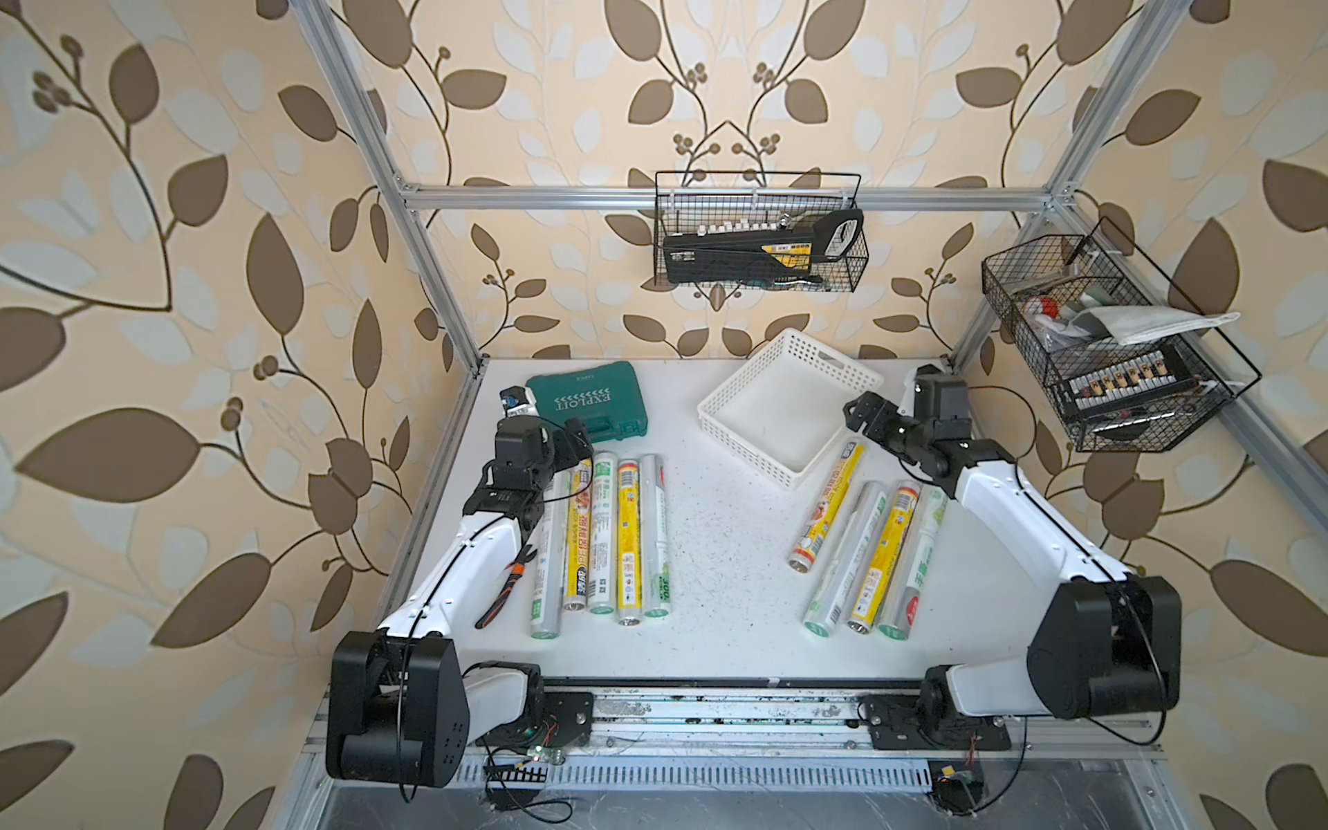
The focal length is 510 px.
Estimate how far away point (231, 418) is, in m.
0.616
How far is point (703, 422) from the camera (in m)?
1.064
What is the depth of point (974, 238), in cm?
101.0
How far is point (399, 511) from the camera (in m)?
0.979
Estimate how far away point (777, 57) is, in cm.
77.6
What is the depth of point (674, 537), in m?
0.945
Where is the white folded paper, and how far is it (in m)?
(1127, 325), 0.646 m
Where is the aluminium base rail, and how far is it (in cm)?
(622, 721), 76.3 cm
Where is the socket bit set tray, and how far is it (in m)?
(1159, 374), 0.660 m
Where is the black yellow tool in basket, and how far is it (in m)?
(792, 247), 0.823 m
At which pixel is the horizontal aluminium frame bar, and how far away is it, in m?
(411, 198), 0.929 m
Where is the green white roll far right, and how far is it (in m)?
(912, 564), 0.865 m
